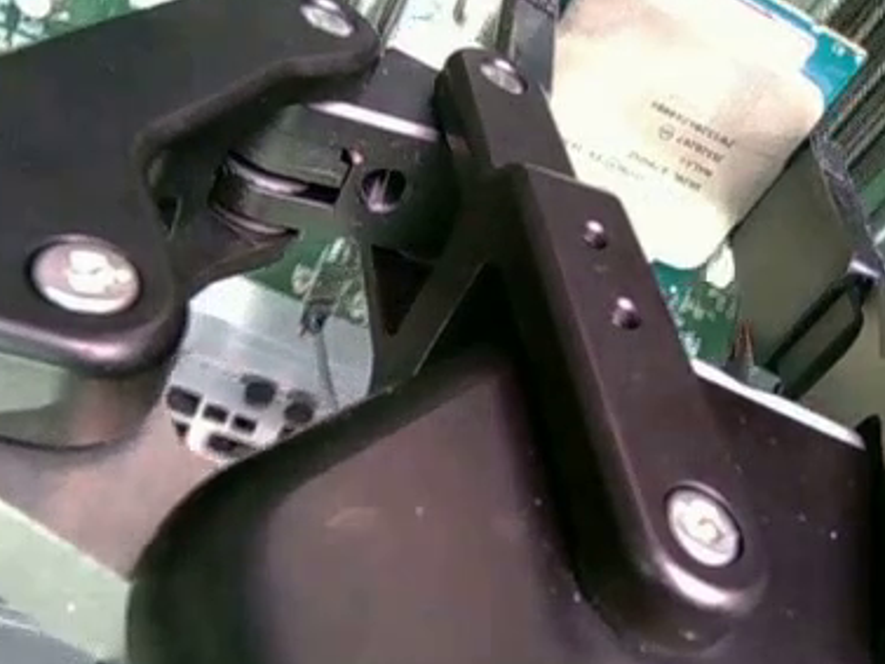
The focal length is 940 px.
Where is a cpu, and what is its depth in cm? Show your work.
Pixel: (696, 87)
Edges: (559, 28), (778, 168)
Size in pixels = √((778 - 559)² + (168 - 28)²) = 260 px
True size ≈ 3.8 cm
Depth = focal length × true size / size in pixels = 940 × 3.8 / 260 = 13.7 cm
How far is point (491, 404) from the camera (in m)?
0.068
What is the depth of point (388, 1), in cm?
21.4
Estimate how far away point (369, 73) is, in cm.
10.0
